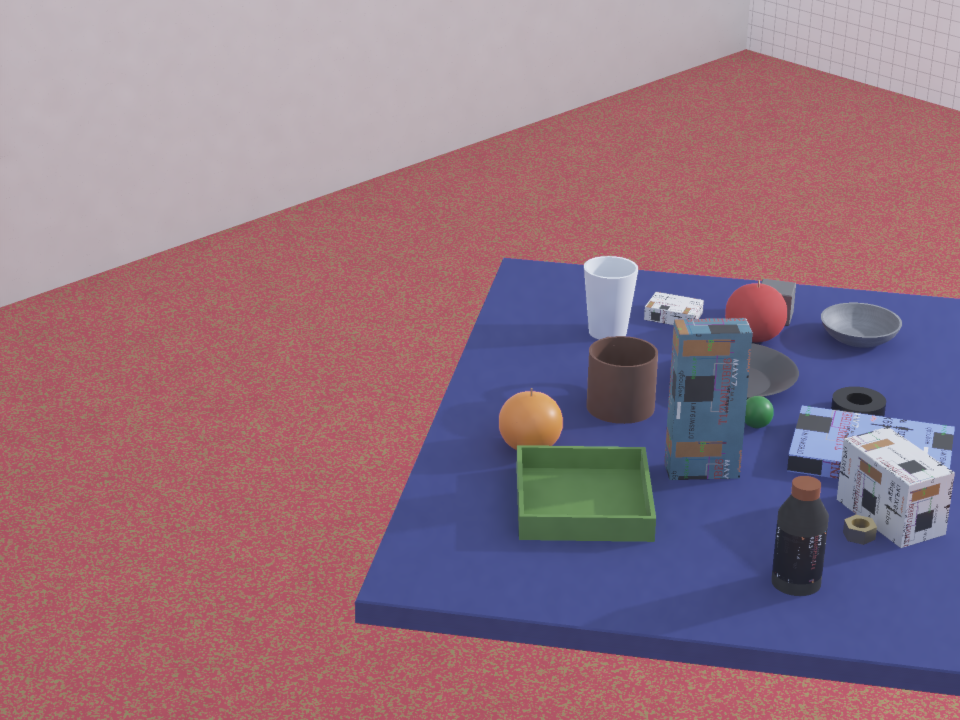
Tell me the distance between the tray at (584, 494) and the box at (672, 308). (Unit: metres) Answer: 0.49
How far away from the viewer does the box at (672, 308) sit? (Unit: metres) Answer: 2.67
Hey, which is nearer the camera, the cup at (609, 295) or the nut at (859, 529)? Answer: nut
